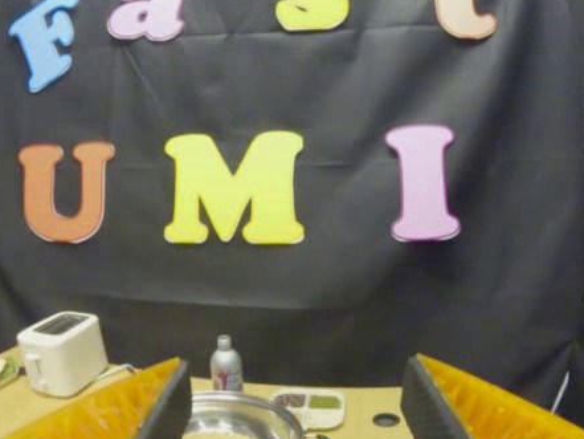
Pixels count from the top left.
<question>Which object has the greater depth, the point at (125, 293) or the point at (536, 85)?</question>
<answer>the point at (125, 293)</answer>
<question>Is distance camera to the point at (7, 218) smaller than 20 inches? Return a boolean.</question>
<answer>false</answer>
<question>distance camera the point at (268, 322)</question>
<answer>41.5 inches</answer>
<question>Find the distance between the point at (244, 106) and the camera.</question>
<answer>42.1 inches</answer>
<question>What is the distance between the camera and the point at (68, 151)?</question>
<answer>43.7 inches</answer>
